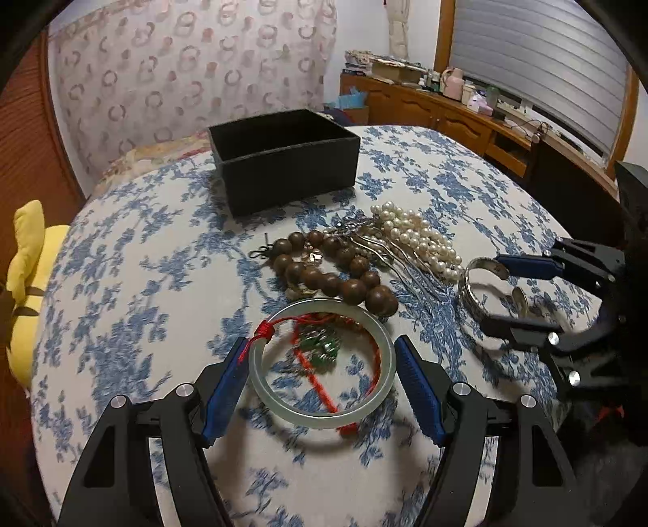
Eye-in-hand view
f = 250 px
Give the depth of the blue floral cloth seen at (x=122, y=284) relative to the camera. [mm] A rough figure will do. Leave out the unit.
159
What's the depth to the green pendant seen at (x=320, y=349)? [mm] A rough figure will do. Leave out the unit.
133
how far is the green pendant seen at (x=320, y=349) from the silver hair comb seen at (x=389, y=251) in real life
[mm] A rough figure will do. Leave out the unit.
91
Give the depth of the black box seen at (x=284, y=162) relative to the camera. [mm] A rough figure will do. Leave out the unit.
188
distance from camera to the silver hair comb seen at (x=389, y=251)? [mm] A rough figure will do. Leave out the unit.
181
